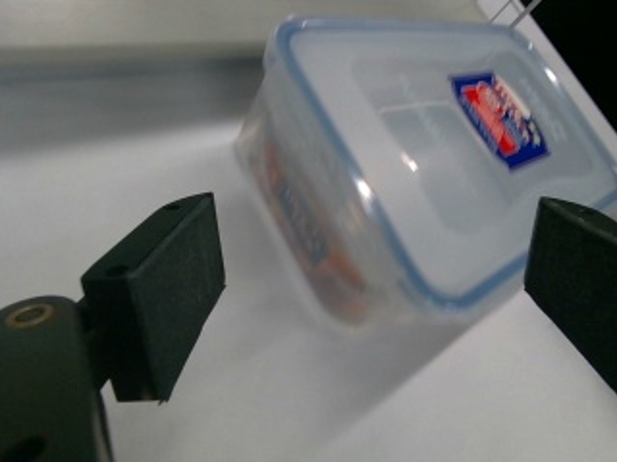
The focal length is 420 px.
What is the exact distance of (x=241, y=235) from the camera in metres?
0.18

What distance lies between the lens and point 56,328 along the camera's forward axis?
0.222 feet

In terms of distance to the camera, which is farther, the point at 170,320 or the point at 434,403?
the point at 434,403

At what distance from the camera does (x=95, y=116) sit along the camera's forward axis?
0.18 metres

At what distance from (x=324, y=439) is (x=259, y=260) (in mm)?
76

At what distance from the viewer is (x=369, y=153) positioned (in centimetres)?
13.8

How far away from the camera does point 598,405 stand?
0.23m

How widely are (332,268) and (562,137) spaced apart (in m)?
0.14

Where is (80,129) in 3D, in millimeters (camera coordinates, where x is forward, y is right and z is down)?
(173, -90, -40)

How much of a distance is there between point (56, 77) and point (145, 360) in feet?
0.50

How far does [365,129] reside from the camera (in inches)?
5.60

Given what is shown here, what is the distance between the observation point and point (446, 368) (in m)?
0.20

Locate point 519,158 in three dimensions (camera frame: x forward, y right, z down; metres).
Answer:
(0.176, 0.093, -0.032)

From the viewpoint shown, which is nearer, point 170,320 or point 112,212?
point 170,320

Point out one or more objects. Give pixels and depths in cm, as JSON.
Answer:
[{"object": "box", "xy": [430, 162], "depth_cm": 14.9}]

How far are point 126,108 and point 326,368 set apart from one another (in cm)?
14.0

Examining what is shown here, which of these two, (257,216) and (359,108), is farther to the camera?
(257,216)

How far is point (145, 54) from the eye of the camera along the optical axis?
0.642 feet
